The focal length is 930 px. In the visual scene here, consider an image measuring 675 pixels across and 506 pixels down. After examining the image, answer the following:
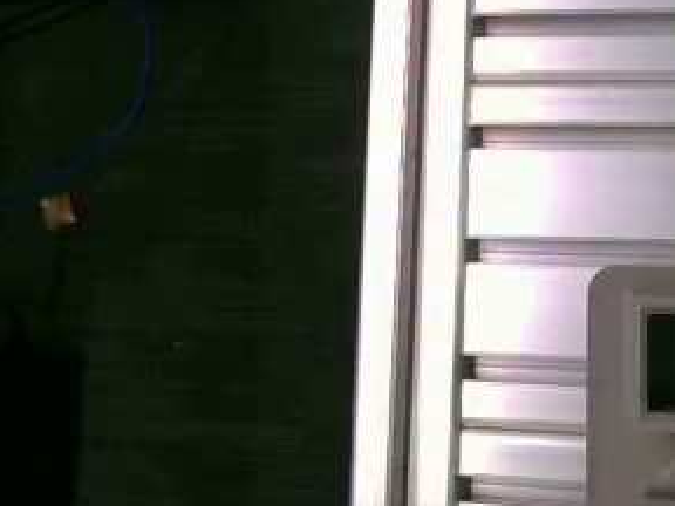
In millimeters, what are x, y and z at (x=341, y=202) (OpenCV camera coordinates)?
(7, -65, 1186)

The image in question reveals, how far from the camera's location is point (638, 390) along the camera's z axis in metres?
0.293

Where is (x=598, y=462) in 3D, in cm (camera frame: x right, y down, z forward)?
(8.6, 6.9, 30.6)

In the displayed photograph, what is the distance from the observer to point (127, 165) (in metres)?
1.239

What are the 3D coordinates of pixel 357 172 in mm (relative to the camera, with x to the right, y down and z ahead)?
(27, -103, 1181)

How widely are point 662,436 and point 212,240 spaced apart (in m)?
0.959

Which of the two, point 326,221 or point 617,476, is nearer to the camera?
point 617,476

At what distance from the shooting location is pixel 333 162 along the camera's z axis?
1187 mm

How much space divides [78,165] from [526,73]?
3.374 ft

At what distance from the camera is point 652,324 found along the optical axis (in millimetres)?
301

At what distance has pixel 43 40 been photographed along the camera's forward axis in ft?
4.119

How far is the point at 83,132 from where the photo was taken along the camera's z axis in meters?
1.253

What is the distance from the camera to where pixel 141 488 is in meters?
1.254

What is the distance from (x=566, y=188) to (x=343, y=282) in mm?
887

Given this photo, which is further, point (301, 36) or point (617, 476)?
point (301, 36)

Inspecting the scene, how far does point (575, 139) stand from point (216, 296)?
0.953 metres

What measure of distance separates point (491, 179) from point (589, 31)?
60mm

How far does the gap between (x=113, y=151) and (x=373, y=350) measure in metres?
0.979

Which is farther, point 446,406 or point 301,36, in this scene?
point 301,36

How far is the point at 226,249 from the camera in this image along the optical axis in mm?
1219

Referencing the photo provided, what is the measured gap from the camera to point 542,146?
1.002 ft
